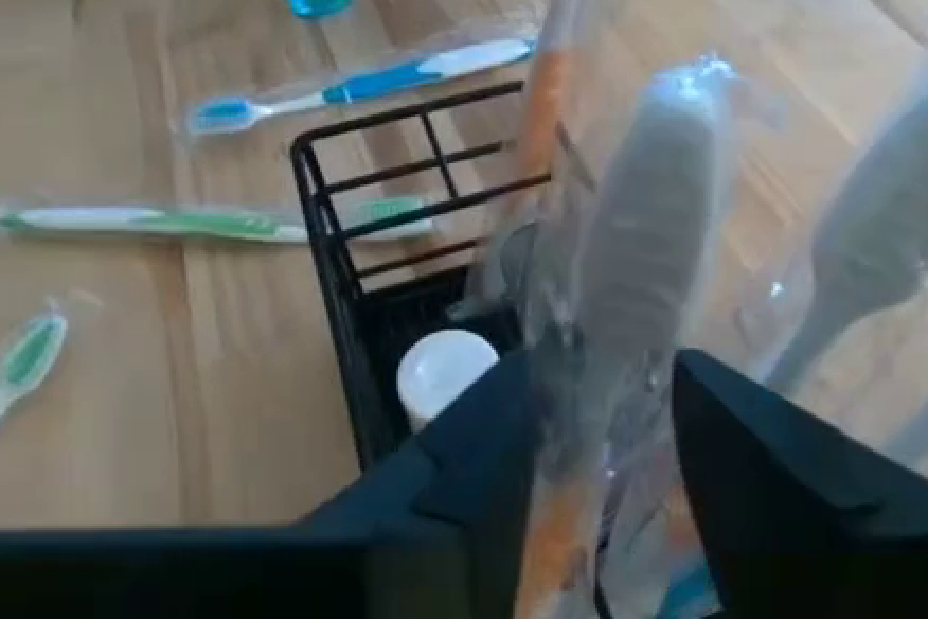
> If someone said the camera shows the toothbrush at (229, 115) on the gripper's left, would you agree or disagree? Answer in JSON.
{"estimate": "agree"}
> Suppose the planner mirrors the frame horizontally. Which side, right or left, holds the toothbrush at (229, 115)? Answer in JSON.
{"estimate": "right"}
